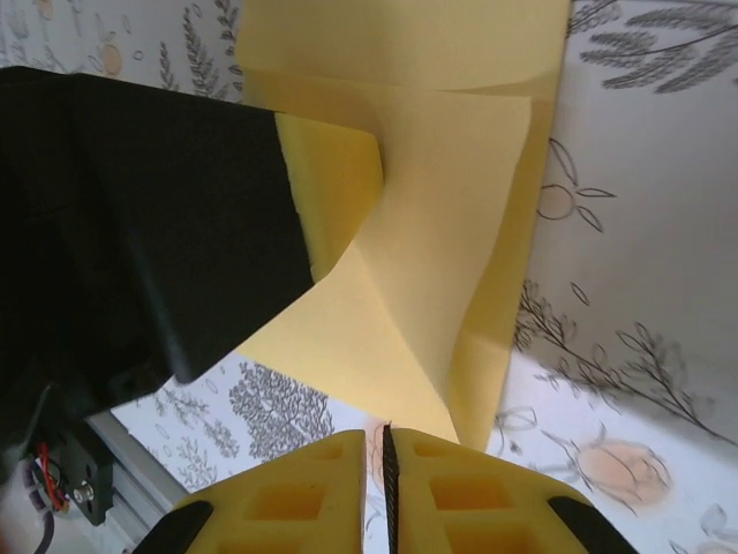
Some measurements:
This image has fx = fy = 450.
> Depth to the paper located at 437,287, please.
(A) 4.8 inches (B) 8.6 inches
(A)
> What is the depth value of the spot at pixel 690,264?
(A) 3.5 inches (B) 2.4 inches
(A)
> Judging from the image, how far is the paper located at 437,287 from the spot at pixel 419,483?
(A) 2.4 inches (B) 4.7 inches
(A)
> does the spot at pixel 275,124 exceed 4.7 inches in distance from the camera
(A) No (B) Yes
(A)
> What distance separates the spot at pixel 107,321 from the camera?
(A) 3.4 inches (B) 6.5 inches
(A)
> Now find how far the spot at pixel 275,124 is from the spot at pixel 137,472.
(A) 10.4 inches (B) 5.2 inches
(A)
> Give the depth of the spot at pixel 401,473 relative to the camera.
(A) 12.4 inches (B) 2.8 inches (C) 5.9 inches (D) 1.3 inches
(B)
> Tell me how far into the scene the spot at pixel 137,472 sits, measured from the camera.
(A) 14.9 inches (B) 21.2 inches (C) 10.5 inches
(C)
